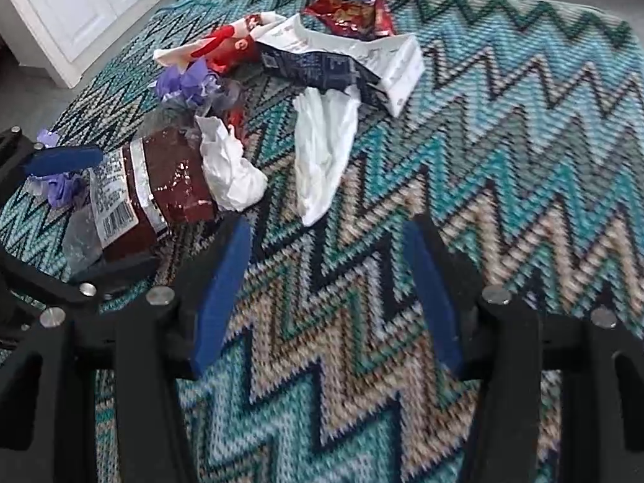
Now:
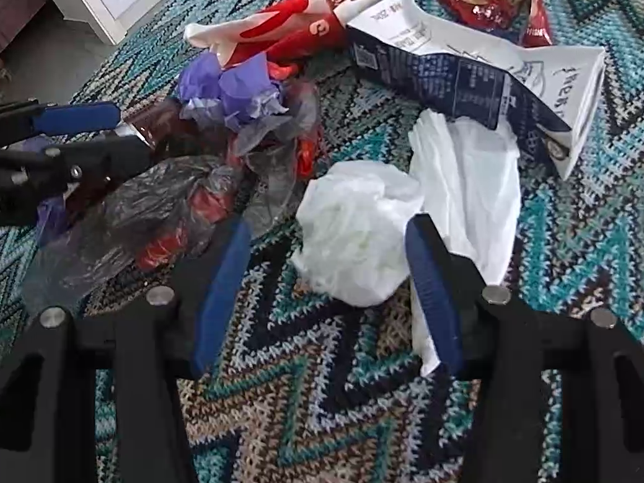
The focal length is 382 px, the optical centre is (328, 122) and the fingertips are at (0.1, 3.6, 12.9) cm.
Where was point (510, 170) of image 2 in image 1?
[350, 111]
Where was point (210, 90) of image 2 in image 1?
[175, 87]
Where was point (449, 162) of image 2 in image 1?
[317, 113]
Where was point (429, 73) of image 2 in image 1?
[306, 64]
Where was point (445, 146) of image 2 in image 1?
[315, 104]
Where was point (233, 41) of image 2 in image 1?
[186, 60]
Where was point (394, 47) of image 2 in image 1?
[284, 51]
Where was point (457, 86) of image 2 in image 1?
[324, 70]
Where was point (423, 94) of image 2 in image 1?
[305, 78]
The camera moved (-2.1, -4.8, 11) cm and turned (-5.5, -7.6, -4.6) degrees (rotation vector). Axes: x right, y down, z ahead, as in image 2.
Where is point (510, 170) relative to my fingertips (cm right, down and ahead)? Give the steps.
In image 1: (350, 111)
Lens distortion: too large to triangulate
Depth by eye ≈ 13.7 cm
Right of the camera ≈ 7.1 cm
Down from the camera ≈ 1.9 cm
Offset = (right, down, depth) - fingertips = (7.1, 1.9, 13.7) - (0.1, 3.6, 12.9) = (7.0, -1.7, 0.8) cm
If I closed now, would that point be between the fingertips? no
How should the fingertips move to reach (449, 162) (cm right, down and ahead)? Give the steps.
In image 1: (317, 113)
Lens distortion: small
Corrected for the turn = (317, 113) rotated by (5.5, 7.6, 4.6) degrees = (370, 77)
Disparity in y = 77 - 162 = -85 px
Pixels from centre = 77 - 122 = -45 px
Depth = (focal length · move down - pixels from centre · move ahead) / disparity = (382 · (-4.8) - (-45) · 11) / (-85) = (-1833.6 - (-495)) / (-85) = -1338.6 / (-85) = 15.7 cm
Right of the camera ≈ 5.2 cm
Down from the camera ≈ 1.7 cm
Offset = (right, down, depth) - fingertips = (5.2, 1.7, 15.7) - (0.1, 3.6, 12.9) = (5.1, -1.9, 2.8) cm
If I closed now, would that point be between the fingertips? no
